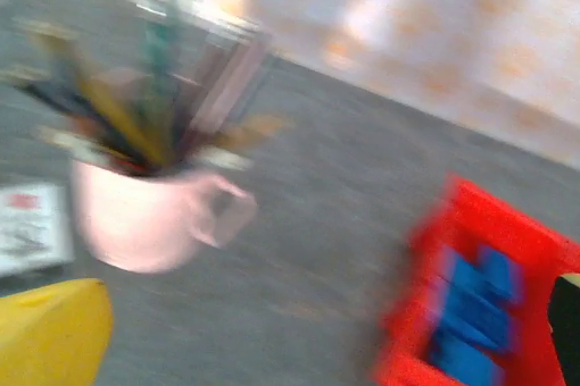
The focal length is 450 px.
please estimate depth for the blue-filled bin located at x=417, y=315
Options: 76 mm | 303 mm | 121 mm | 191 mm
303 mm
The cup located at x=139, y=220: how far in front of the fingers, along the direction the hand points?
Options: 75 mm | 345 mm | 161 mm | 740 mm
161 mm
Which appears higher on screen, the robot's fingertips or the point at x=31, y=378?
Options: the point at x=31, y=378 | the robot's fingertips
the robot's fingertips
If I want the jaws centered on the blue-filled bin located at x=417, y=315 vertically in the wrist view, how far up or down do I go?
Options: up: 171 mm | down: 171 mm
down: 171 mm
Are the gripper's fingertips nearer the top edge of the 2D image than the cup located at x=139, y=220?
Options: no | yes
no
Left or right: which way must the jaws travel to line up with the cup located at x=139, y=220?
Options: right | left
left
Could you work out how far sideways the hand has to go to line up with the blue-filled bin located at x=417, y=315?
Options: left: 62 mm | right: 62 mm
right: 62 mm
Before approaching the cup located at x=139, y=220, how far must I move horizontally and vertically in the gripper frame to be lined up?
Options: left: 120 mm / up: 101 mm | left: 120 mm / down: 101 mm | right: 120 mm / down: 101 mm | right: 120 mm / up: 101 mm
left: 120 mm / down: 101 mm
